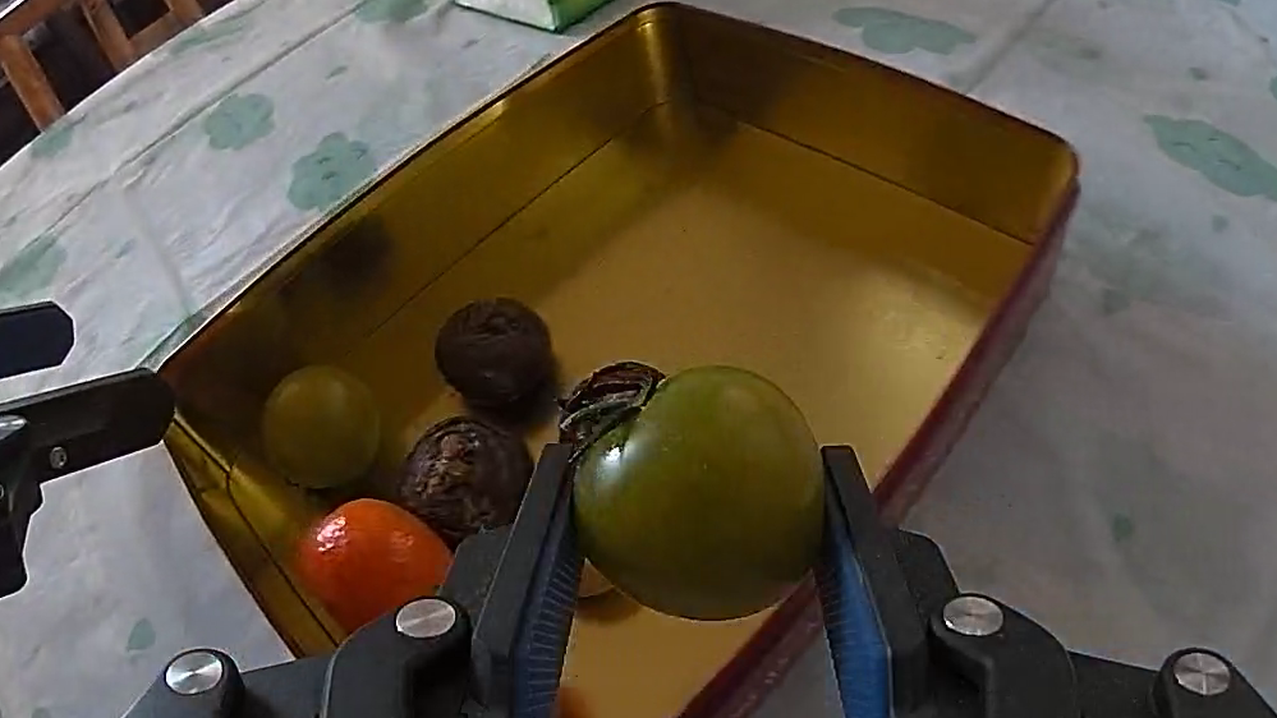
<question>The green tomato at pixel (702, 489) less wide than 2 centimetres? Answer yes or no.</question>
<answer>no</answer>
<question>Of the two, the gold tin at pixel (868, 116) and the green tomato at pixel (702, 489), which is closest to the camera?</question>
<answer>green tomato</answer>
<question>In three-dimensional space, how far apart are the gold tin at pixel (868, 116) and the green tomato at pixel (702, 489)? Measure in cm.</question>
<answer>19.5</answer>
